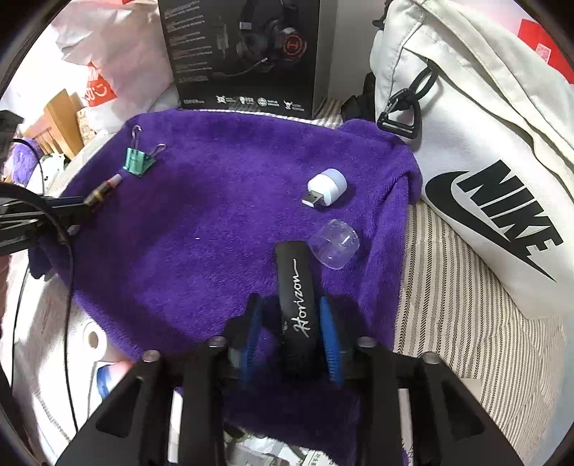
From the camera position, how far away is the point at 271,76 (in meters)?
0.200

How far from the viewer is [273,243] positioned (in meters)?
0.149

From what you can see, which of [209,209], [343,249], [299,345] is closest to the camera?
[299,345]

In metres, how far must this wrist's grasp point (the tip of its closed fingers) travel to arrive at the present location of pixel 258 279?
0.027

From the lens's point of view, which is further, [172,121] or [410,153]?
[172,121]

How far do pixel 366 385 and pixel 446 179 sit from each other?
150mm

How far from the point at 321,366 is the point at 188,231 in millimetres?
130

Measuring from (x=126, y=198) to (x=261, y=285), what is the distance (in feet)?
0.555

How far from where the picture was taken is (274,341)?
118 millimetres

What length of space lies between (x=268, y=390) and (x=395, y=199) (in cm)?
14.3

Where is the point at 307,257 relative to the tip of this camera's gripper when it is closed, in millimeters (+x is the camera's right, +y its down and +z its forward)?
(8, -29, 5)

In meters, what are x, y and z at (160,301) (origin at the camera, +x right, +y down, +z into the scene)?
(-0.090, 0.039, 0.128)

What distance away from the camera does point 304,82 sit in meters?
0.197

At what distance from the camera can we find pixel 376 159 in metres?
0.158

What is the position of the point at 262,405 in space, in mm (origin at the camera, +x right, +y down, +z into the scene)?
(-16, 89, 97)

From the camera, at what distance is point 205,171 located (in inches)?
7.29

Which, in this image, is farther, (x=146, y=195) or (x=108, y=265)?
(x=146, y=195)

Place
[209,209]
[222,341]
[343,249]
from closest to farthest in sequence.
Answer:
[222,341]
[343,249]
[209,209]

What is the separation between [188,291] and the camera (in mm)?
132

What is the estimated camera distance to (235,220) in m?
0.158

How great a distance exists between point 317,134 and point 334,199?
62 mm

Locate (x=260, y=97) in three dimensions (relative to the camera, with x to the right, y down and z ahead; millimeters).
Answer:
(-39, -183, 229)

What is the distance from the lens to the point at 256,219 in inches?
6.24

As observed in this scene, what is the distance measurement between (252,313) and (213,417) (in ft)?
0.190

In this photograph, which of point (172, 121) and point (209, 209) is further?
point (172, 121)

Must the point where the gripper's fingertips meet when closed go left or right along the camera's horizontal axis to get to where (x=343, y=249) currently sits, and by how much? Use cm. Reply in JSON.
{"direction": "right", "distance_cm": 3.0}

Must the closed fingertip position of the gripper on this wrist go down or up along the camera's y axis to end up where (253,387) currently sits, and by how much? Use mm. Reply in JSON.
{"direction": "down", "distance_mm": 44}
